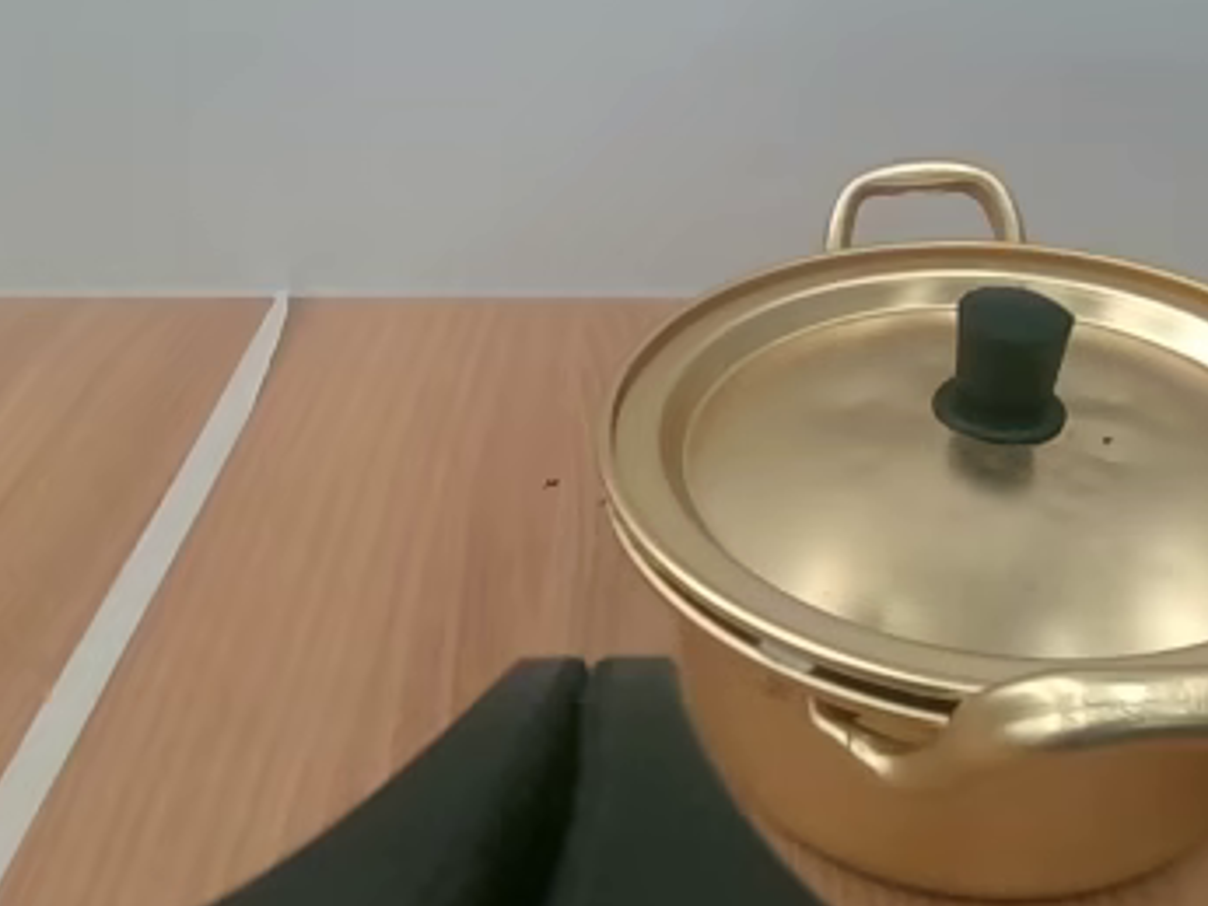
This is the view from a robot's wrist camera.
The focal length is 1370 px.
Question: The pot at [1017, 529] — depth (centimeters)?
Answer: Maybe 26.1 centimeters.

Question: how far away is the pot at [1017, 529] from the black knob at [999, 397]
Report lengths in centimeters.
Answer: ~3.2 centimeters

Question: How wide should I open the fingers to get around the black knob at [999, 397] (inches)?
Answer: That'd be about 0.8 inches.

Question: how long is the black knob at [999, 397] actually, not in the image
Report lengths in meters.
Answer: Somewhere around 0.032 meters.

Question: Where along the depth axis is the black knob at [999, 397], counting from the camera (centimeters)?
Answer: Maybe 28.0 centimeters.

